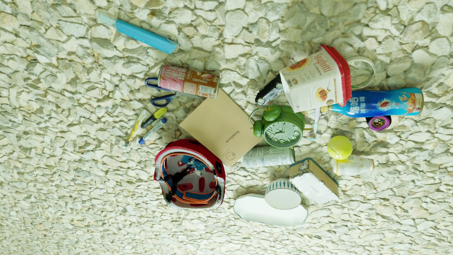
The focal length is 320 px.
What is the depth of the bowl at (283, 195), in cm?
105.3
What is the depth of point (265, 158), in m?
0.919
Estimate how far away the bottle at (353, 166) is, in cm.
92.1
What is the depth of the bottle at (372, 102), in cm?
76.6
